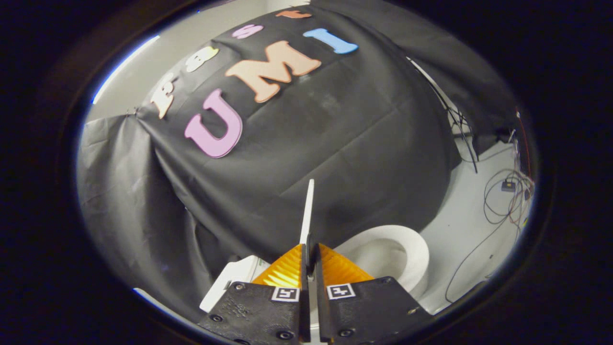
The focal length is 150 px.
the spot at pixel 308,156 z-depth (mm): 594
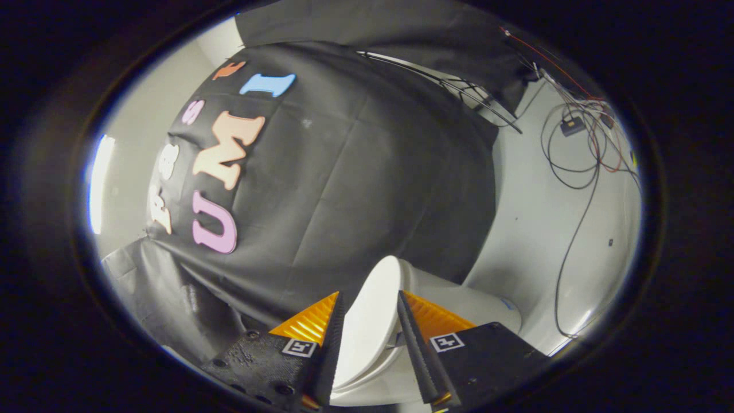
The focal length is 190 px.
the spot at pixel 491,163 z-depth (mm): 653
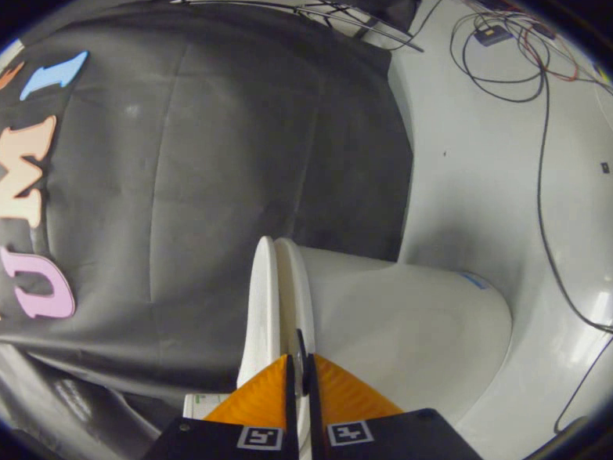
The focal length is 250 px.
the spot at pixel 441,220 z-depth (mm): 447
